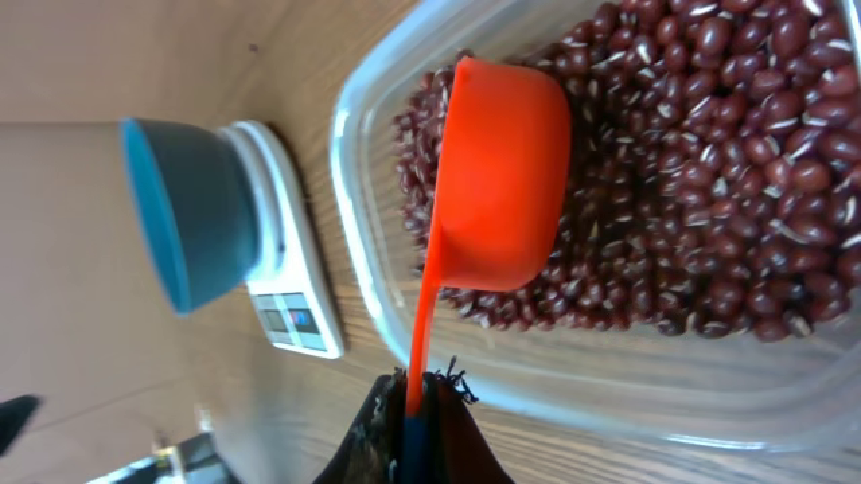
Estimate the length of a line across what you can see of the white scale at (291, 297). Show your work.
Physical size ≈ 21.2 cm
Edge pixels: (241, 121), (306, 352)
Size in pixels = √((306 − 241)² + (352 − 121)²) = 240 px
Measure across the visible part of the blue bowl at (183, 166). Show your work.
Physical size ≈ 13.7 cm
Edge pixels: (173, 123), (219, 296)
Size in pixels = √((219 − 173)² + (296 − 123)²) = 179 px
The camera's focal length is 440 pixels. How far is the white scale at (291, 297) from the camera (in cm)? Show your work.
Distance from the camera = focal length × physical size ÷ size in pixels = 440 × 21.2 ÷ 240 = 38.9 cm
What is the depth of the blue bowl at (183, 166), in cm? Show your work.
Distance from the camera = focal length × physical size ÷ size in pixels = 440 × 13.7 ÷ 179 = 33.7 cm
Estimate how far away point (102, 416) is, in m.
0.966
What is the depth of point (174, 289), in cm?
40.1
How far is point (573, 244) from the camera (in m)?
0.137
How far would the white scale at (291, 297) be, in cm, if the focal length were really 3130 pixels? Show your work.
Distance from the camera = focal length × physical size ÷ size in pixels = 3130 × 21.2 ÷ 240 = 276.5 cm
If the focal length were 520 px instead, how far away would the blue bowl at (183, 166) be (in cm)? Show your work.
Distance from the camera = focal length × physical size ÷ size in pixels = 520 × 13.7 ÷ 179 = 39.8 cm
